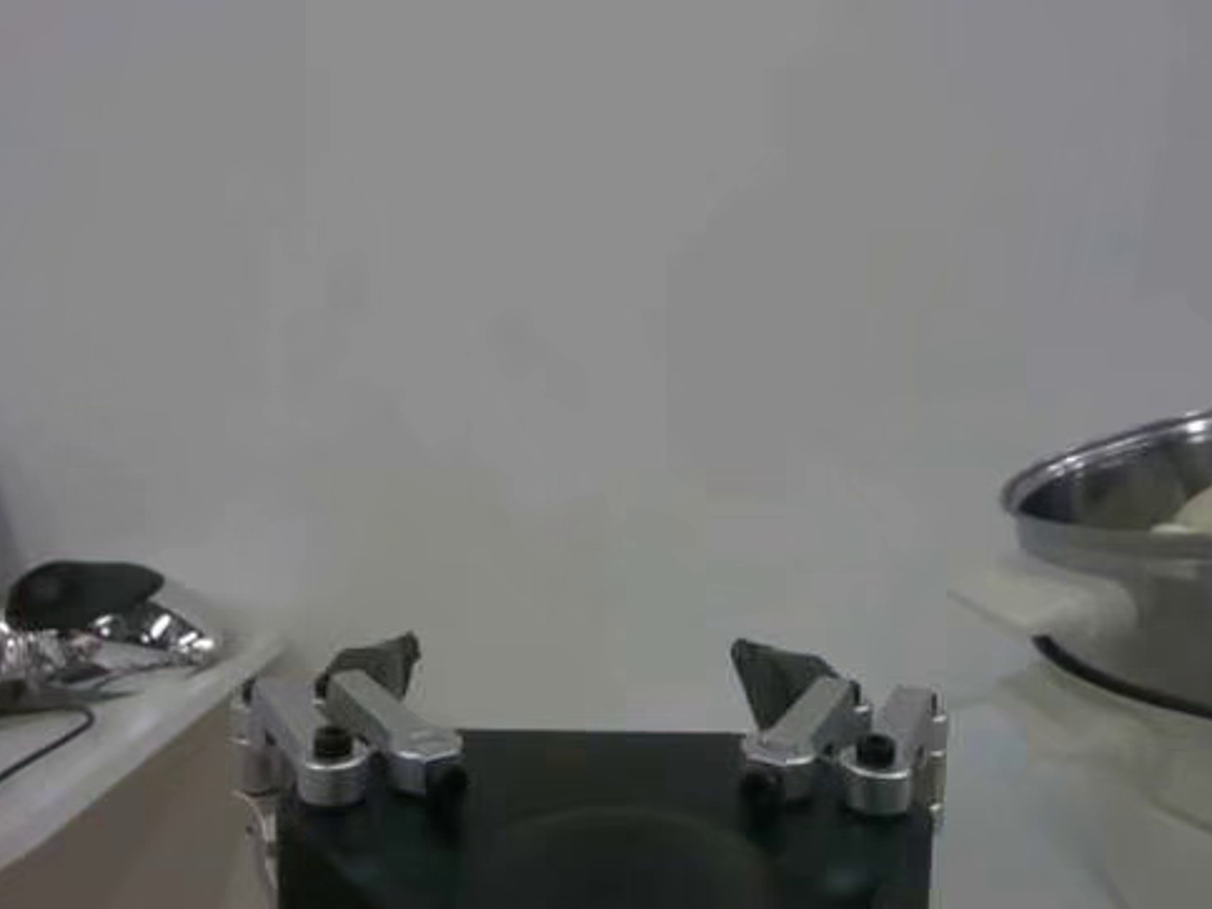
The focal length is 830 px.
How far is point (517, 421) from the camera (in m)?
0.694
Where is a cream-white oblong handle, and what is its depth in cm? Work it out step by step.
Position in the image: (1037, 599)
Endpoints: (968, 579), (1132, 627)
Apparent size = √((1132 - 968)² + (627 - 579)²) = 171 px
Real size ≈ 7.2 cm
Depth = focal length · real size / apparent size = 830 · 7.2 / 171 = 34.9 cm
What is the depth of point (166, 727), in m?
0.541
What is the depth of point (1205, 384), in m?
0.641
